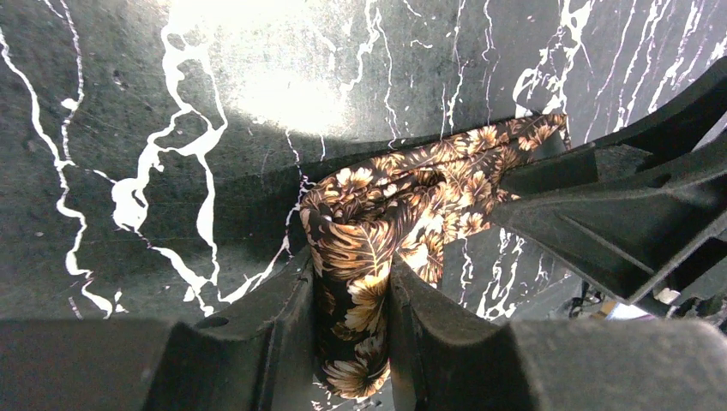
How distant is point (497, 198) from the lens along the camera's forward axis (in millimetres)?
240

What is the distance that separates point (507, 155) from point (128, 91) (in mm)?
198

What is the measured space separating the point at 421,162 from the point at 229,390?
0.155 meters

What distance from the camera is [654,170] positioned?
16.0cm

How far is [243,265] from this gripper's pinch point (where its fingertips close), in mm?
55

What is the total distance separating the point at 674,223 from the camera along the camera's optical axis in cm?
16.4

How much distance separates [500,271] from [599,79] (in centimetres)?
16.0

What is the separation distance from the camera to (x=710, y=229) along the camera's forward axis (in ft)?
0.495

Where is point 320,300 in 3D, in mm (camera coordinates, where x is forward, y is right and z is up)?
(119, -12, -30)

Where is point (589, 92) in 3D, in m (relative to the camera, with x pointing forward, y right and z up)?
(0.262, 0.166, 0.084)

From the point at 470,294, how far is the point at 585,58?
0.608 ft

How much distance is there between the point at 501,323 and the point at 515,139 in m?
0.194

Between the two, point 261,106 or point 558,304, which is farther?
point 558,304

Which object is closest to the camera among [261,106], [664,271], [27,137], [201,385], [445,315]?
[201,385]

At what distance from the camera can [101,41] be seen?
11.2 cm

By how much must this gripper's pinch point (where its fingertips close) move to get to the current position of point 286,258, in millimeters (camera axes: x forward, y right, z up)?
(34, -32, -7)

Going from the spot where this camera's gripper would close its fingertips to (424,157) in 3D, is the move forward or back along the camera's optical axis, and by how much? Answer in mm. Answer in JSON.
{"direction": "forward", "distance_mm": 39}

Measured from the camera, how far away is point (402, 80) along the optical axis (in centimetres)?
17.5

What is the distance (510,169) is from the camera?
23.4 centimetres

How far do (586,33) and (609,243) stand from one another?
14.1cm

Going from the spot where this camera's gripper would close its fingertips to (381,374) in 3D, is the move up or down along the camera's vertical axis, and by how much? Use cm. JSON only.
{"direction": "down", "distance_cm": 4.0}

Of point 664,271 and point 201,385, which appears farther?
point 664,271

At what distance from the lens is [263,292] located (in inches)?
3.70

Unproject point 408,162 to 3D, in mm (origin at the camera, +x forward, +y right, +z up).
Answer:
(182, 25, 23)

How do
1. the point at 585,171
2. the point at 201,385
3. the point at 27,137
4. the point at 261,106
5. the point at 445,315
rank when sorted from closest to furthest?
the point at 201,385 < the point at 445,315 < the point at 27,137 < the point at 261,106 < the point at 585,171

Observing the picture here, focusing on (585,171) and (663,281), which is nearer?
(663,281)

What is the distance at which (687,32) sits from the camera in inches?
11.85
